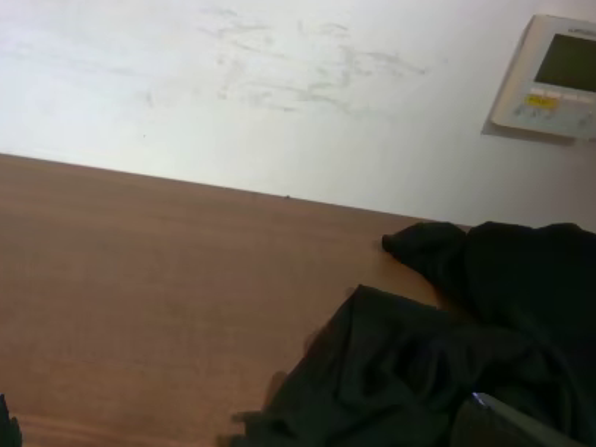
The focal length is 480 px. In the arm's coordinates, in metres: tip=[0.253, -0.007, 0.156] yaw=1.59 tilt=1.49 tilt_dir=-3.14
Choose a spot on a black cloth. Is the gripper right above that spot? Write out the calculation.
Black cloth: pixel (457, 378)
Going straight down, the gripper lands: below the picture
Offset right in the picture: about 0.171 m
Offset up in the picture: about 0.165 m
Picture right, in the arm's axes = (cos(yaw), sin(yaw)) = (cos(1.59), sin(1.59)) = (-0.019, 1.000)
Picture up, in the arm's axes = (-sin(yaw), cos(yaw)) = (-1.000, -0.019)
Move = offset right * picture right + offset up * picture up = 0.171 * (-0.019, 1.000) + 0.165 * (-1.000, -0.019) = (-0.168, 0.168) m
New position = tip + move = (0.253, -0.007) + (-0.168, 0.168) = (0.085, 0.161) m
Distance to move = sqrt((-0.168)^2 + 0.168^2) = 0.238 m
Lined up (within 0.02 m)? 0.238 >= 0.02, so no
